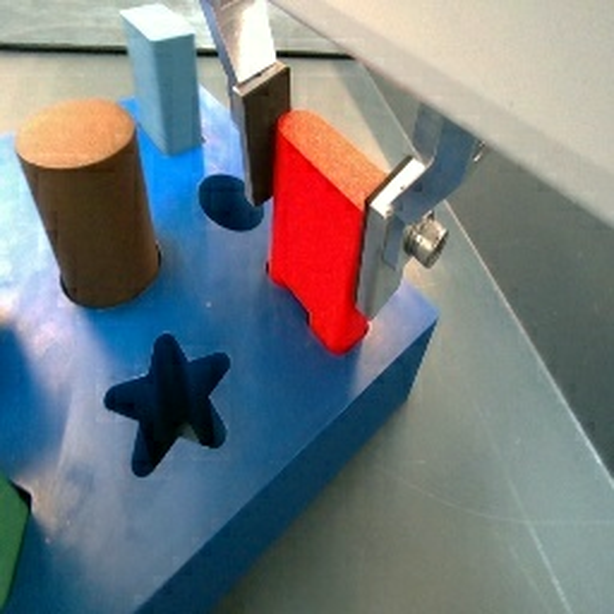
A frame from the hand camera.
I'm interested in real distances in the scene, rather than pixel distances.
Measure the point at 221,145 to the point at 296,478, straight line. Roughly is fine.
approx 163 mm
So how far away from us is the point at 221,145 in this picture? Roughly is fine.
That's 235 mm.
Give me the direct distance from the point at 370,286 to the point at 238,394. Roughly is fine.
About 58 mm.
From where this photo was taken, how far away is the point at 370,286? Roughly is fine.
It's 125 mm away.
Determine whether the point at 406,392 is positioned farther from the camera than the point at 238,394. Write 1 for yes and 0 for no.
1
